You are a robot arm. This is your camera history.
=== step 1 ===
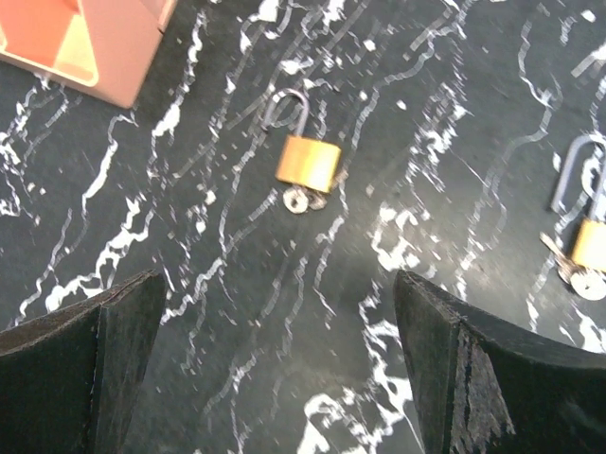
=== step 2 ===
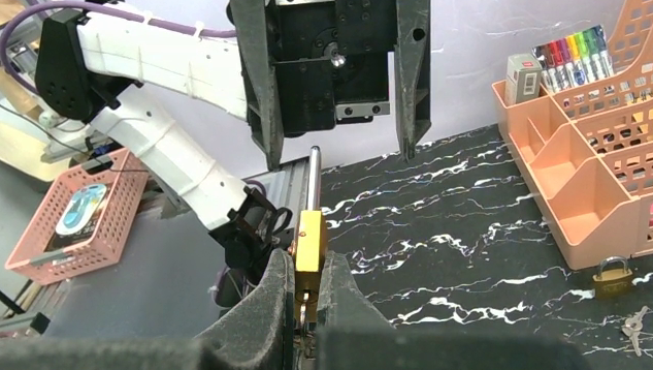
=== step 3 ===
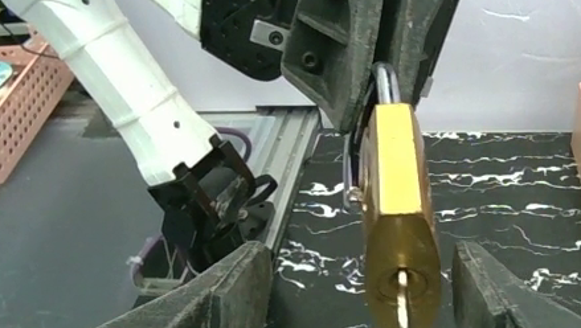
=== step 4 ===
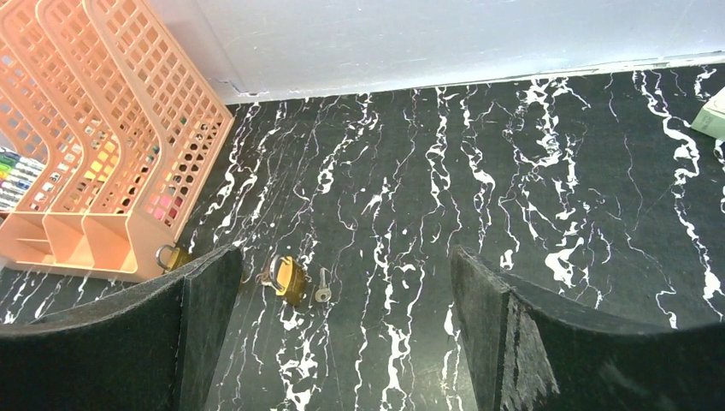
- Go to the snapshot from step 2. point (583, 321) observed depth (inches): 17.8
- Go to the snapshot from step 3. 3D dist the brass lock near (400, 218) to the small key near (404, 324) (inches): 1.0
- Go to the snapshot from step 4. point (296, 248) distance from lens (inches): 19.3
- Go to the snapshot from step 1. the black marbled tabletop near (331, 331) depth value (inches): 10.7
